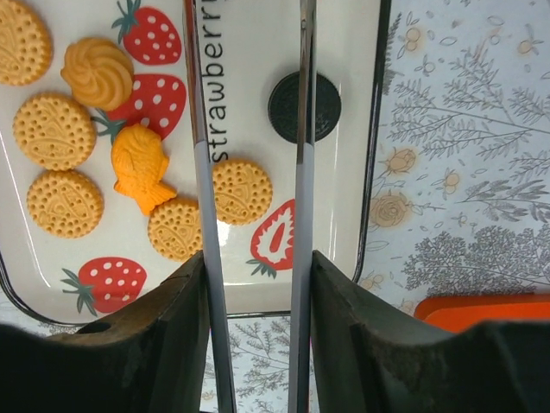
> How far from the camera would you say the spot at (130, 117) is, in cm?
23.7
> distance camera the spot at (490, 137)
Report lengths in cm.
27.4
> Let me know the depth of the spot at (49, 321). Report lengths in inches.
11.2
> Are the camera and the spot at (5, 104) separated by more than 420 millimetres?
No
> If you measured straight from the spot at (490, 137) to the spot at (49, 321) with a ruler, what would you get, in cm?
36.1
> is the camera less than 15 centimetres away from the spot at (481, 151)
No
